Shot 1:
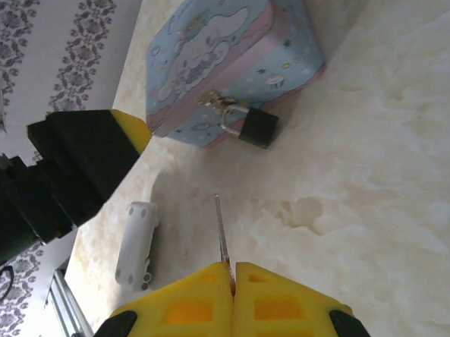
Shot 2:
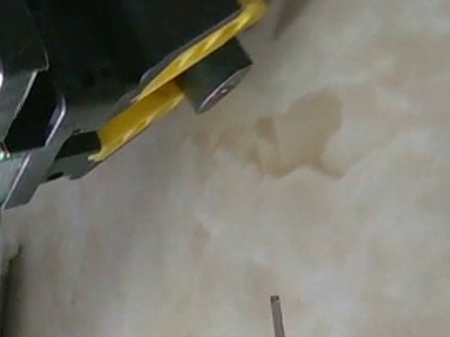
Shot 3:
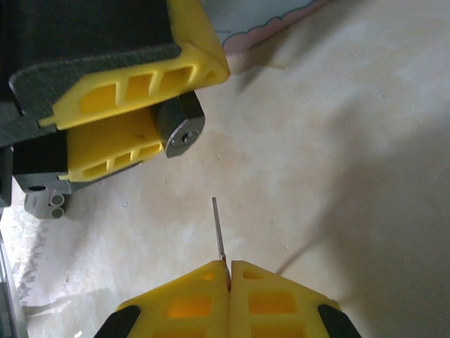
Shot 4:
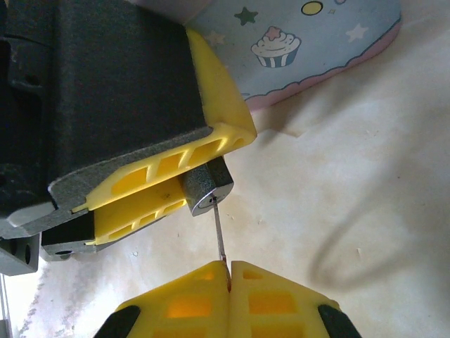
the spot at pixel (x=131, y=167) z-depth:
6.6 cm
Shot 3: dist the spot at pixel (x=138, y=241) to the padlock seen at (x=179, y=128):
10.0 cm
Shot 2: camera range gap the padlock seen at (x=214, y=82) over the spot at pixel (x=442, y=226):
4.9 cm
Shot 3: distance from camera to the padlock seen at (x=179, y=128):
9.6 cm
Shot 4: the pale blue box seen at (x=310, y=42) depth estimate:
9.3 cm
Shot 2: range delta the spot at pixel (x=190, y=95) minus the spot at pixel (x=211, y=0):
4.3 cm
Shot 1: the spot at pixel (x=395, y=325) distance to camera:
17.5 cm
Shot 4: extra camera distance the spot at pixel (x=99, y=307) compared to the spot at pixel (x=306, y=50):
11.1 cm
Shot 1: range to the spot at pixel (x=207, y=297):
7.1 cm
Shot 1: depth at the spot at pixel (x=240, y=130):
27.8 cm
